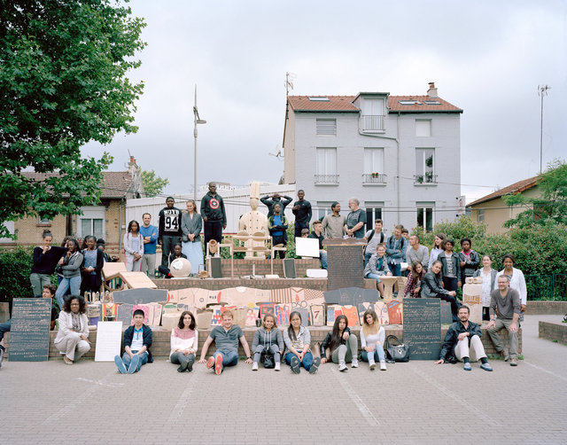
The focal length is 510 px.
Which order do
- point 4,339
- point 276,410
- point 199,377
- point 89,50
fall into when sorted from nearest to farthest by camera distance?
point 276,410, point 199,377, point 4,339, point 89,50

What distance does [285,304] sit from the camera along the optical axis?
33.0 feet

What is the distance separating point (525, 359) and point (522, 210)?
2618 centimetres

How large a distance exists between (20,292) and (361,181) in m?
20.7

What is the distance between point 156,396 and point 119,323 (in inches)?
101

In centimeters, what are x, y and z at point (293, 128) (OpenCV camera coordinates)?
(64, -586, 3173)

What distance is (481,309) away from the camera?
9859mm

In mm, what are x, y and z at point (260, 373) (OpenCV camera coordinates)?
(-373, 2399, 8039)

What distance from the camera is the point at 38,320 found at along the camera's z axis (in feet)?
29.9

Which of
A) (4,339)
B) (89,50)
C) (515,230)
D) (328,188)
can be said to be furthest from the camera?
(328,188)

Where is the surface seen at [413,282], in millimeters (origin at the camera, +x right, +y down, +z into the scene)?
(2631, 1212, 10258)

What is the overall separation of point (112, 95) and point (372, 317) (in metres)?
11.0

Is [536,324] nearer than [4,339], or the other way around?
[4,339]

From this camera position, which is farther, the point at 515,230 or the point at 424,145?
the point at 424,145

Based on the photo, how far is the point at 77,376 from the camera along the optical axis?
786cm

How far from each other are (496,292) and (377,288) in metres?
4.03

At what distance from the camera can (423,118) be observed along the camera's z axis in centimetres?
3156

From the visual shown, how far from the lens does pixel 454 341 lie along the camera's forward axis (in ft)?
29.1

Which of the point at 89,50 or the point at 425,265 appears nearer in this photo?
the point at 425,265

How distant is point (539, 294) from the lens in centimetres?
1744

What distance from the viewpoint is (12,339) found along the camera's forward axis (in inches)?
353

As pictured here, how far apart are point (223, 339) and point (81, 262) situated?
403 centimetres

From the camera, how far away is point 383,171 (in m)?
31.4
